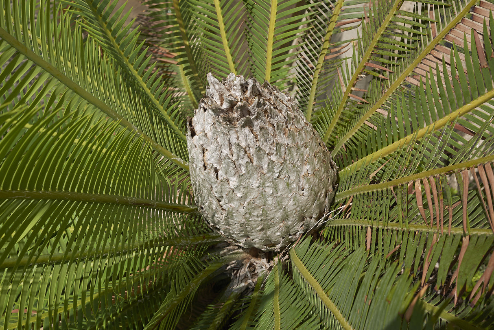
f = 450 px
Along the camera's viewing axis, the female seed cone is 26 in out.
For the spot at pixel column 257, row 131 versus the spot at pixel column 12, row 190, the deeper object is the spot at pixel column 257, row 131.
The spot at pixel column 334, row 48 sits 34 in from the camera.
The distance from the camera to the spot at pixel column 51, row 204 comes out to 21 in.
